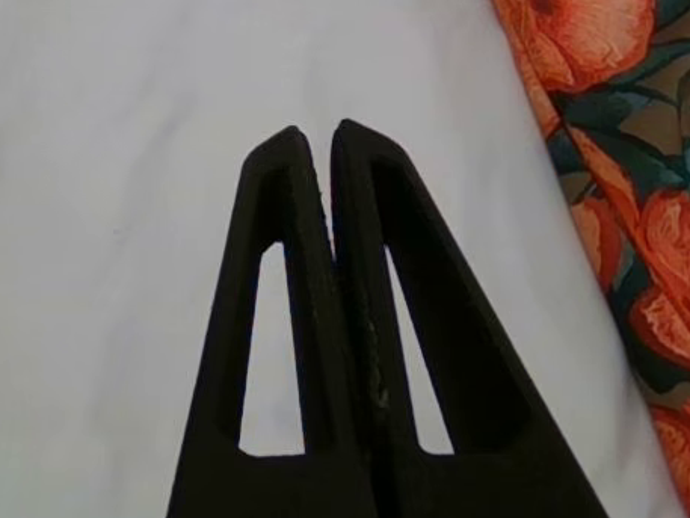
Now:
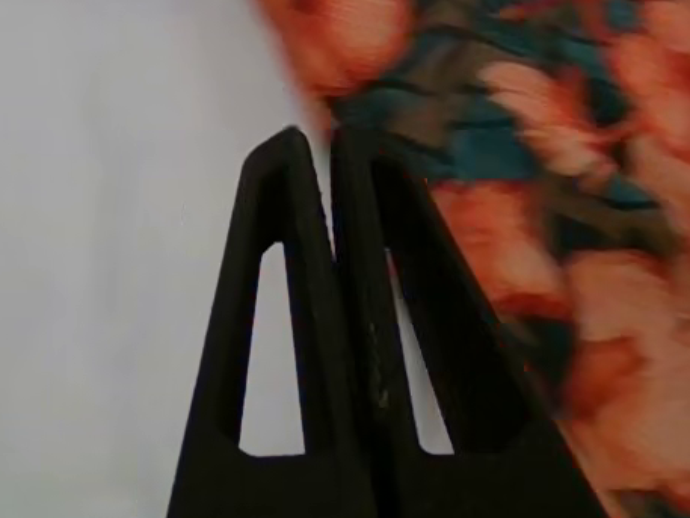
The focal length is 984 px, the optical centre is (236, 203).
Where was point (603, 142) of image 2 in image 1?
out of view
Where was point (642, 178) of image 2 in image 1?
out of view
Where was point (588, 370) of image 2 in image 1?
out of view
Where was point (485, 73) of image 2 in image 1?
out of view
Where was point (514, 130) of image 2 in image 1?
out of view
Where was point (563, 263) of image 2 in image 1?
out of view
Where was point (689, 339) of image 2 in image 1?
out of view
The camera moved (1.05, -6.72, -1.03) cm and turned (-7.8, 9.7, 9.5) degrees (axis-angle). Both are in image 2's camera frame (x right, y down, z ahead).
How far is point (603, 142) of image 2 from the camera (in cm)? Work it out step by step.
Same point in image 1: out of view, so can't triangulate
Depth by eye ≈ 41.1 cm
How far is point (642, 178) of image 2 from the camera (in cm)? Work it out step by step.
Same point in image 1: out of view, so can't triangulate
Depth by eye ≈ 40.4 cm
